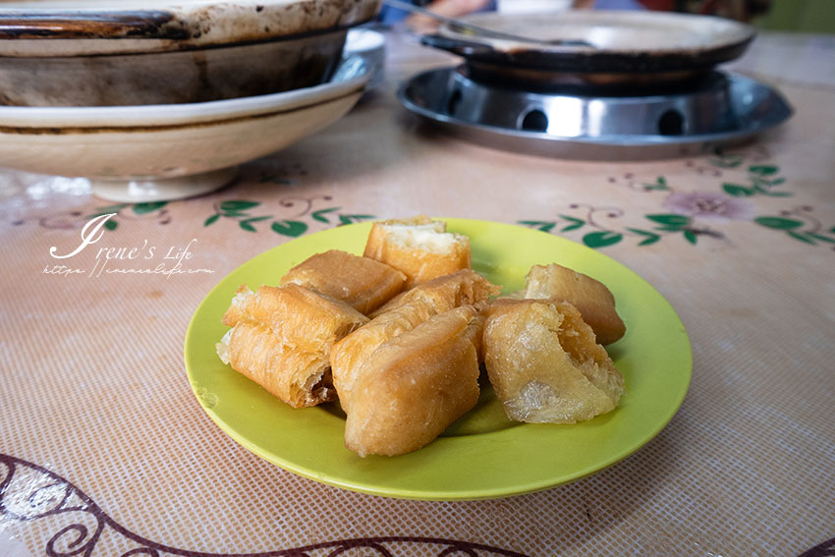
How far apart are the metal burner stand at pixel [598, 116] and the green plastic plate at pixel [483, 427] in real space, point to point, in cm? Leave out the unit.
30.1
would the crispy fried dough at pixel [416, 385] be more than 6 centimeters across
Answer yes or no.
no
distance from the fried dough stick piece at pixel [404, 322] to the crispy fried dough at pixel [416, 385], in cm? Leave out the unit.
3.3
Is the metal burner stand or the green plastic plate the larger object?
metal burner stand
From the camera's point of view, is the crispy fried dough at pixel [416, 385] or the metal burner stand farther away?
metal burner stand
